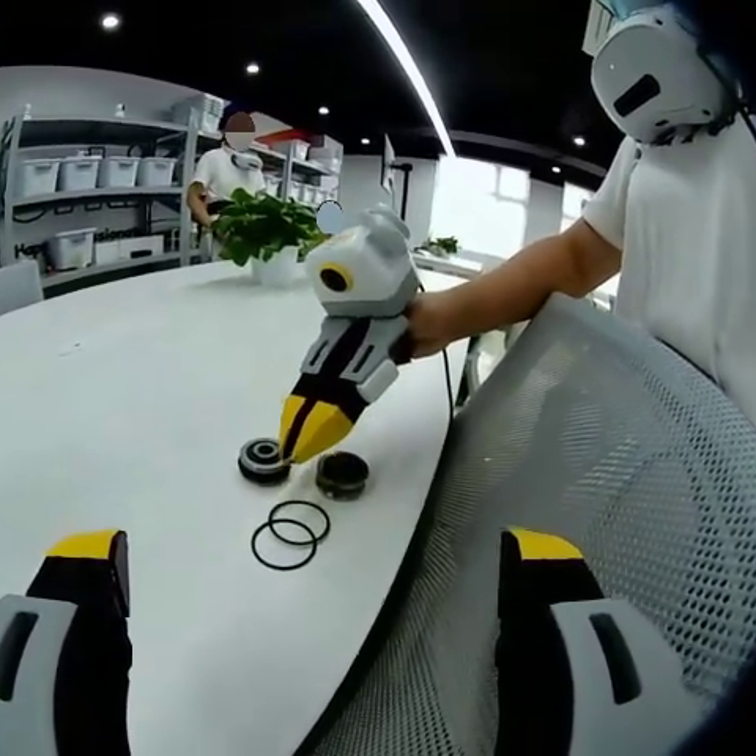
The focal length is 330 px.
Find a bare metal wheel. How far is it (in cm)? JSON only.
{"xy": [344, 471], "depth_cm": 26.0}
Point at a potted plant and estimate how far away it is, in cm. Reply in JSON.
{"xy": [262, 226], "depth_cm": 87.8}
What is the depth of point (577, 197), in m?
3.777
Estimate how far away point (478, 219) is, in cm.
463.5
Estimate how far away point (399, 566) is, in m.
0.199
